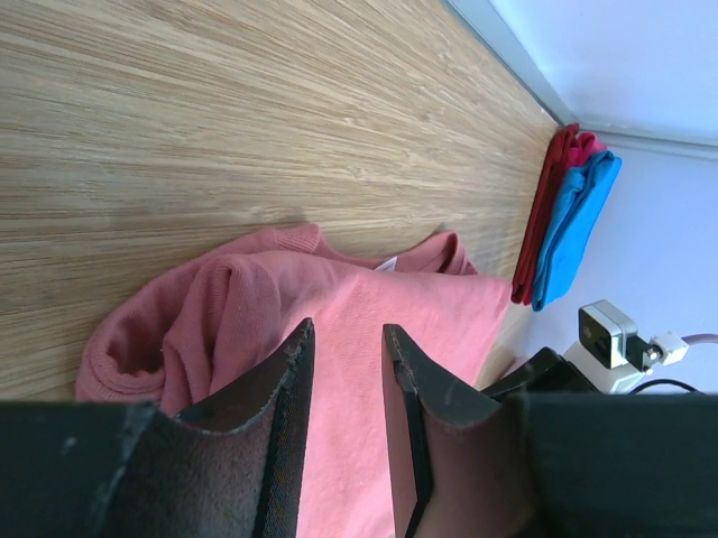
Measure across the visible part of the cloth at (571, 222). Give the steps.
Physical size ≈ 20.3 cm
Endpoints: (535, 310), (600, 153)
Size in the image = √((600 − 535)² + (310 − 153)²) = 170 px
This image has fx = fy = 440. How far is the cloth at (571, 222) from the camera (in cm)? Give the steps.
Distance = focal length × physical size ÷ size in the image = 440 × 20.3 ÷ 170 = 52.5 cm
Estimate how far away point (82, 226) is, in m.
0.10
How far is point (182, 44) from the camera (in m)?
0.11
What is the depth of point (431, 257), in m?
0.28
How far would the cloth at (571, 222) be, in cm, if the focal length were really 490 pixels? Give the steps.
Distance = focal length × physical size ÷ size in the image = 490 × 20.3 ÷ 170 = 58.5 cm
